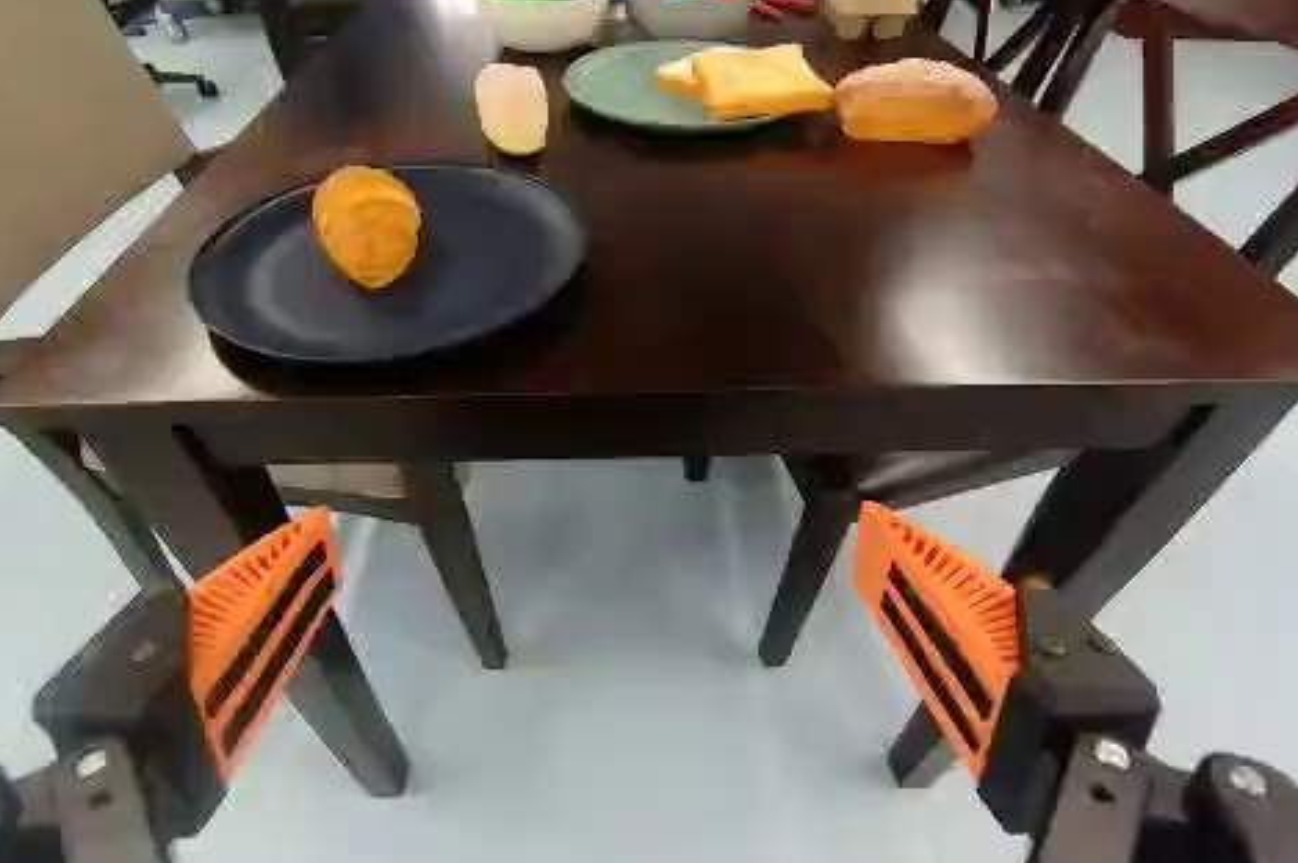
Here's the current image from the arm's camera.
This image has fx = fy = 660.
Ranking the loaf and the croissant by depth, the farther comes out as the loaf.
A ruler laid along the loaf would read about 13.1 cm.
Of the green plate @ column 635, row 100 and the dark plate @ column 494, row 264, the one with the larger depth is the green plate.
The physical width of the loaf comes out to 6.9 cm.
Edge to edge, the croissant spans 6.6 cm.
